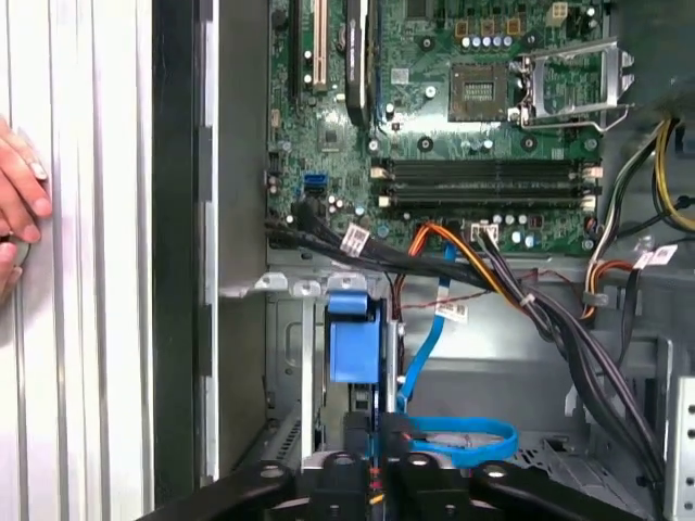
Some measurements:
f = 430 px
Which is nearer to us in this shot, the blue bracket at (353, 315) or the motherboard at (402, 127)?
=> I'd say the blue bracket.
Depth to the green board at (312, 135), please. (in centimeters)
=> About 33.2 cm from the camera.
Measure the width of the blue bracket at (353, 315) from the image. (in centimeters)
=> Best guess: 2.3 cm.
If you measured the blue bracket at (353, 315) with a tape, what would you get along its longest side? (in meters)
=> I'd guess 0.041 m.
